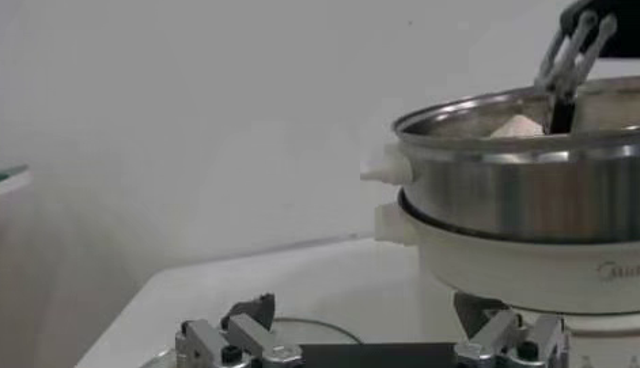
the spot at (193,274) range from camera - 0.72 m
the spot at (409,160) distance to camera - 0.37 m
the spot at (355,144) range from camera - 0.71 m
